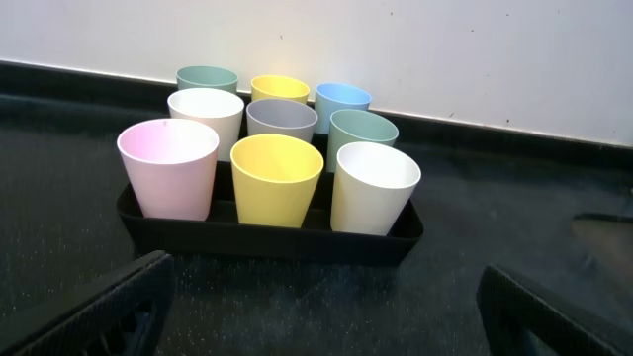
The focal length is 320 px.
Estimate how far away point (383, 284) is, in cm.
28.9
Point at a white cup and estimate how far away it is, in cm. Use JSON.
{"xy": [370, 207], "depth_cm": 27.3}
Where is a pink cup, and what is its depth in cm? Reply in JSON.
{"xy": [168, 146], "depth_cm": 28.7}
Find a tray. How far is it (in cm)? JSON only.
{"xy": [221, 236], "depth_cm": 27.1}
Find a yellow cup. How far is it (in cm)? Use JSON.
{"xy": [275, 159], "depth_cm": 29.7}
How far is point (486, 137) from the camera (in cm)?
54.1
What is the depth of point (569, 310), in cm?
6.7
